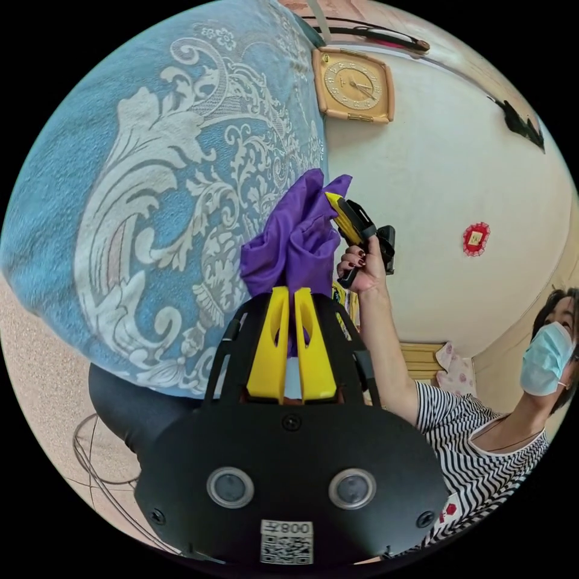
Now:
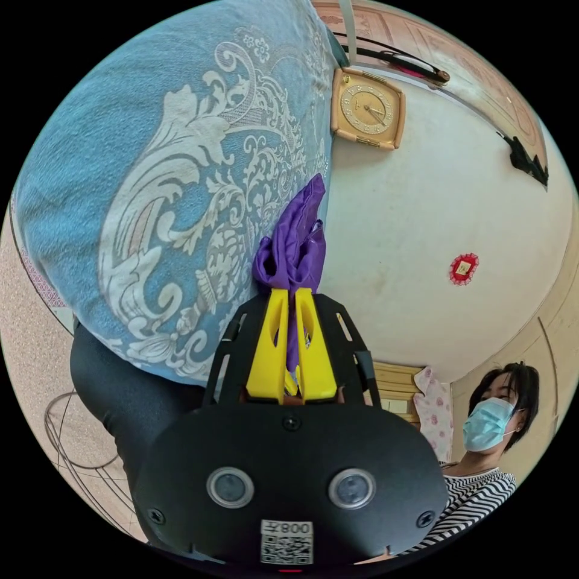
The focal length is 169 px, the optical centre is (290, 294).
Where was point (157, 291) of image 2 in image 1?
[151, 319]
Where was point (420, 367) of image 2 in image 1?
[441, 344]
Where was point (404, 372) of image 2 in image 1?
[426, 350]
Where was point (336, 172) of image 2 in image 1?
[332, 153]
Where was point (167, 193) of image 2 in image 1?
[140, 208]
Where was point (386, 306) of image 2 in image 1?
[402, 285]
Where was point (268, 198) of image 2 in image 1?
[264, 190]
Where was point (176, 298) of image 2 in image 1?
[175, 321]
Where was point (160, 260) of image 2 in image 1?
[146, 286]
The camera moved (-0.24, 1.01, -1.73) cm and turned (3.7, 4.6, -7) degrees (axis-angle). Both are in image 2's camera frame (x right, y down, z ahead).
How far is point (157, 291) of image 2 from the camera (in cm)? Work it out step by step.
Match in image 1: (151, 319)
Lens distortion: too large to triangulate
Depth ≈ 8.2 cm
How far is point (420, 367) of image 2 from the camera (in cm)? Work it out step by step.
Match in image 1: (441, 344)
Lens distortion: too large to triangulate
Depth ≈ 185.6 cm
